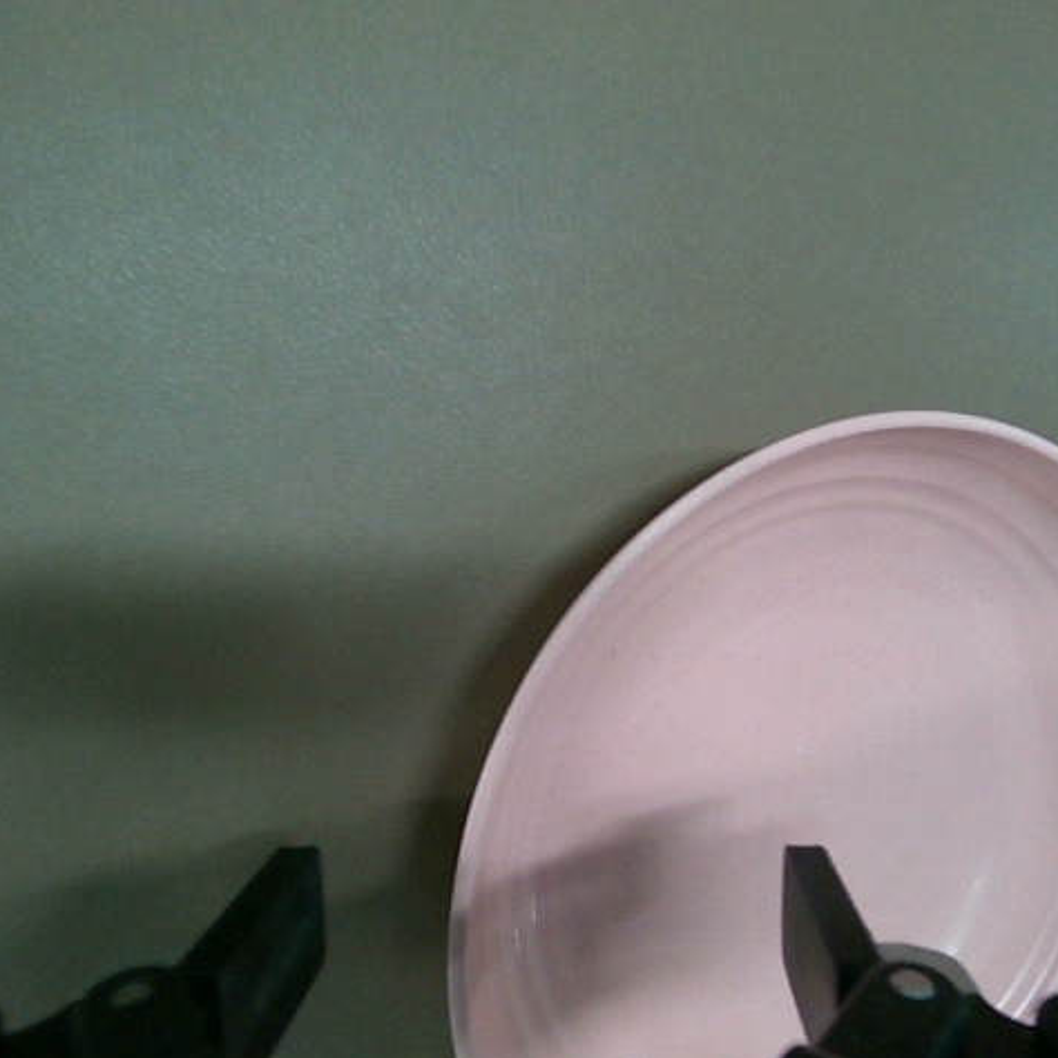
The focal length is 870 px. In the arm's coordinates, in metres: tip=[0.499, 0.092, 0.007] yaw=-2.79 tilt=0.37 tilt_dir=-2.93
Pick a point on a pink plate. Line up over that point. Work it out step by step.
Pink plate: at (900, 646)
Where the gripper would land: (539, 851)
Gap right in the image: about 0.092 m
Gap up in the image: about 0.030 m
Image right, in the arm's axes = (cos(yaw), sin(yaw)) = (cos(-2.79), sin(-2.79)) = (-0.939, -0.344)
Image up, in the arm's axes = (-sin(yaw), cos(yaw)) = (0.344, -0.939)
Move = gap right * image right + gap up * image up = 0.092 * (-0.939, -0.344) + 0.030 * (0.344, -0.939) = (-0.076, -0.060) m
Target = tip + move = (0.499, 0.092) + (-0.076, -0.060) = (0.423, 0.032) m
Distance to move = sqrt((-0.076)^2 + (-0.060)^2) = 0.097 m
Lined up before moving (within 0.02 m)? 0.097 >= 0.02, so no
